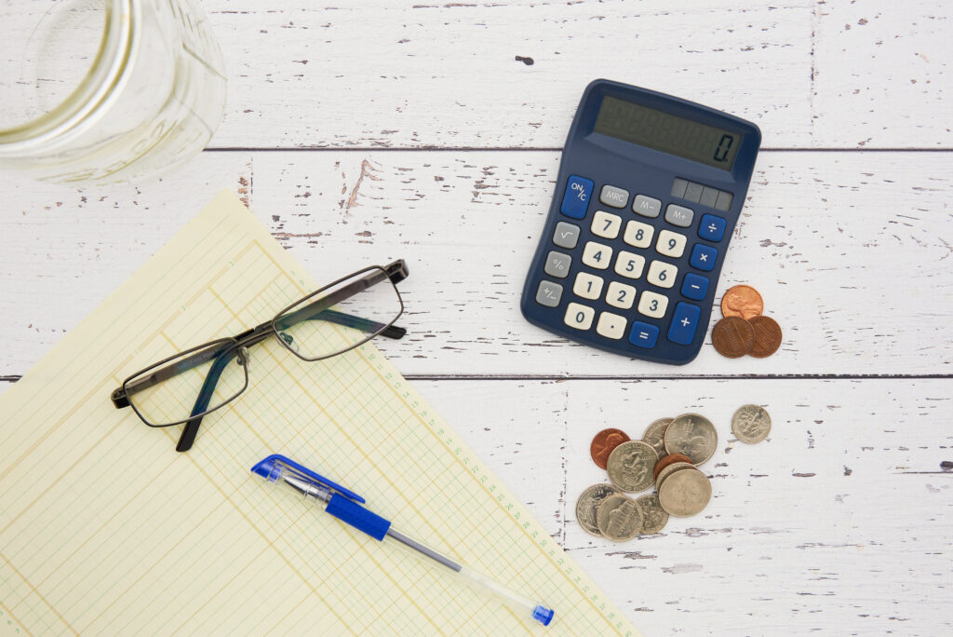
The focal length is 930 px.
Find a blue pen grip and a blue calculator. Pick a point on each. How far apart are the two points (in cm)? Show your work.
Blue pen grip: at (357, 517), depth: about 42.6 cm
Blue calculator: at (640, 223), depth: about 43.1 cm
Difference in the image plane: about 18.8 cm
Depth difference = 43.1 - 42.6 = 0.5 cm
Total distance = sqrt(difference in the image plane^2 + depth difference^2) = sqrt(18.8^2 + 0.5^2) = 18.8 cm
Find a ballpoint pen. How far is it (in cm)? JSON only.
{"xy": [383, 528], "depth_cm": 42.6}
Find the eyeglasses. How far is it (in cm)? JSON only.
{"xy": [292, 328], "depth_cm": 43.7}
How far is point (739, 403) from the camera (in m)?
0.446
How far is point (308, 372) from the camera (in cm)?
43.9
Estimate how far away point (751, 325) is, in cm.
44.1
